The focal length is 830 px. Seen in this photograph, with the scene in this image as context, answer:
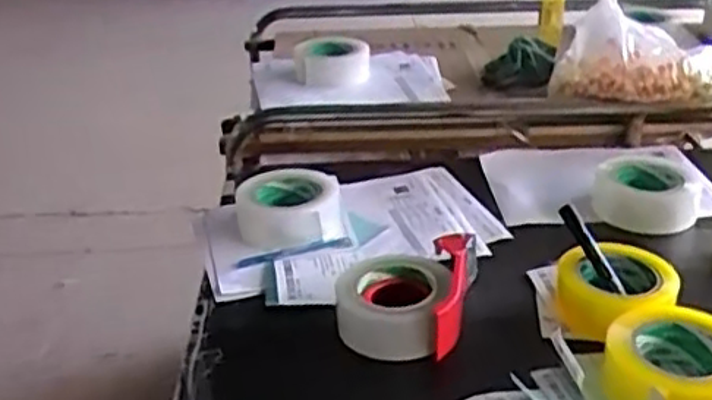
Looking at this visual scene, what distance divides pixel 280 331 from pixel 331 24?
2.895 ft

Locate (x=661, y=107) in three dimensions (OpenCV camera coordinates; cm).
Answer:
(42.5, -12.8, 115.4)

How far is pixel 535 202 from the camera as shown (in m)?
1.071

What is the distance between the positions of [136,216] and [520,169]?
1857mm

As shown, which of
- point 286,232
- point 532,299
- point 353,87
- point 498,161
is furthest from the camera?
point 353,87

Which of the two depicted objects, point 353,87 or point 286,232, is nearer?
point 286,232

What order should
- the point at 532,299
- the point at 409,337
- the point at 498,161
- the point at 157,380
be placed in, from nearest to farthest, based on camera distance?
the point at 409,337 < the point at 532,299 < the point at 498,161 < the point at 157,380

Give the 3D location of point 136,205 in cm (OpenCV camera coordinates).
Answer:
(-71.8, 1.9, 272.9)

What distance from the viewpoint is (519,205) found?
107.4cm

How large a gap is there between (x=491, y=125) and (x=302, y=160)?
0.285 meters

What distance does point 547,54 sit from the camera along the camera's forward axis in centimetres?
133.1

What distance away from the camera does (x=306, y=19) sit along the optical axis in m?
1.567

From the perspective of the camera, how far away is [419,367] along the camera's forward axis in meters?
0.778

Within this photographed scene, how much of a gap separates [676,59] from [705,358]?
19.89 inches

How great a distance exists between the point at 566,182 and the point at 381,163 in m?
0.304

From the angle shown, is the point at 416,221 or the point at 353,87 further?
the point at 353,87

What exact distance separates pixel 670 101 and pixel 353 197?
0.459m

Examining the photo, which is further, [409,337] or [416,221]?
[416,221]

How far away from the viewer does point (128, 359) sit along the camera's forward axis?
6.903 feet

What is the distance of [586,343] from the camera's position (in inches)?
31.20

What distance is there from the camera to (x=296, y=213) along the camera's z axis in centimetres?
97.7

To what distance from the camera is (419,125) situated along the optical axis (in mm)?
1222

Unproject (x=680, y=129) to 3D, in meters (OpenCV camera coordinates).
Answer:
(0.473, -0.102, 1.209)
